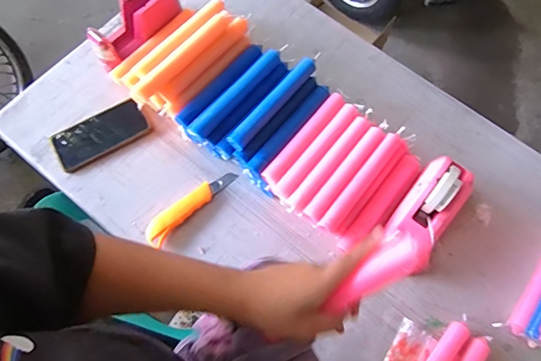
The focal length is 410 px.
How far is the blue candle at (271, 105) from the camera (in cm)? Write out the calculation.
Edge pixels: (313, 59), (232, 147)
True size across the view ≈ 19.4 cm
Apparent size = √((313 - 232)² + (147 - 59)²) = 120 px
Distance from the camera = focal length × true size / apparent size = 410 × 19.4 / 120 = 66.3 cm
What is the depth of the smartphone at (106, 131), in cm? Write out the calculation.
Edge pixels: (57, 158), (144, 114)
True size across the view ≈ 17.0 cm
Apparent size = √((144 - 57)² + (158 - 114)²) = 97 px
Distance from the camera = focal length × true size / apparent size = 410 × 17.0 / 97 = 71.9 cm
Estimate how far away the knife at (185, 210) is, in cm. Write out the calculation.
Edge pixels: (148, 244), (228, 173)
True size across the view ≈ 17.6 cm
Apparent size = √((228 - 148)² + (244 - 173)²) = 107 px
Distance from the camera = focal length × true size / apparent size = 410 × 17.6 / 107 = 67.4 cm
